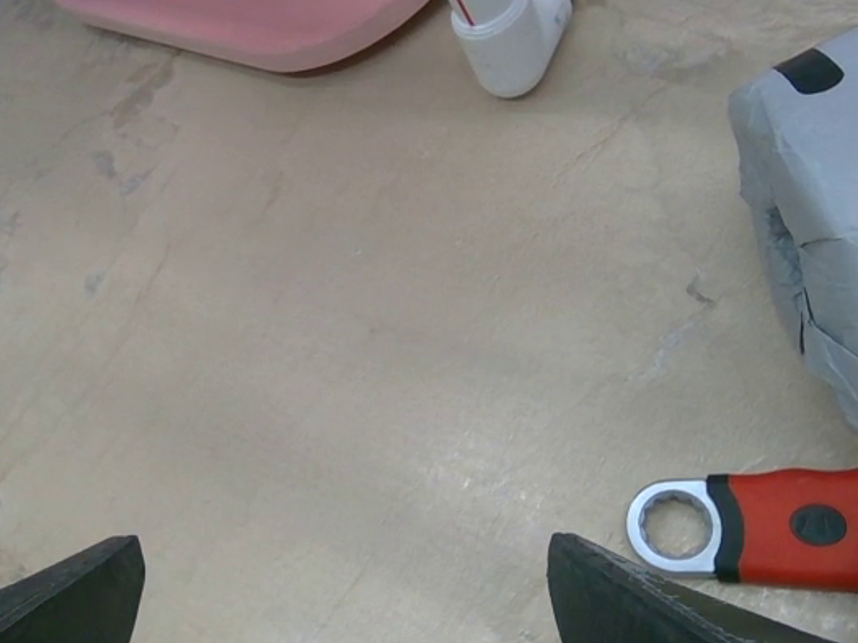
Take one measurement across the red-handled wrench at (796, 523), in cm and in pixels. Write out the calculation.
Real span: about 3.5 cm
Endpoints: (796, 469), (796, 586)
Span in the image = 586 - 469 = 117 px
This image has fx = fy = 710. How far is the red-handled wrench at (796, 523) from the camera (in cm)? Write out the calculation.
Depth = focal length * real span / span in the image = 710 * 3.5 / 117 = 21.2 cm
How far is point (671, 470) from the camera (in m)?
0.25
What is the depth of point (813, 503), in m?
0.21
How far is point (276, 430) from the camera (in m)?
0.34
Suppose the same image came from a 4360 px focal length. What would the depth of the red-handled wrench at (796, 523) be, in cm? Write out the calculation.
Depth = focal length * real span / span in the image = 4360 * 3.5 / 117 = 130.4 cm
